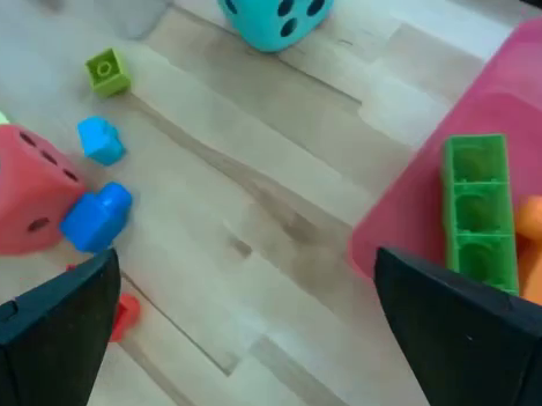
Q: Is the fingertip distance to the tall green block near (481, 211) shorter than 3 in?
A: No.
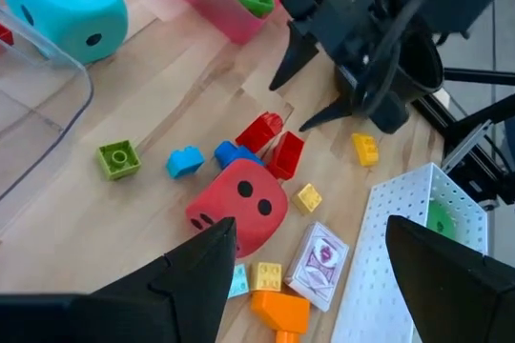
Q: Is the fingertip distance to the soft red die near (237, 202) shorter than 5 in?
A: No.
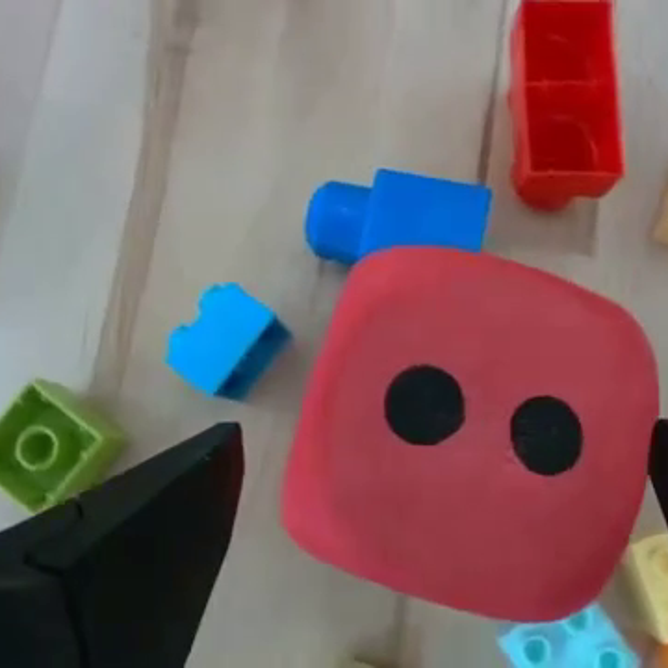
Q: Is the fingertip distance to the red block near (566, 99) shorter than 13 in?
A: Yes.
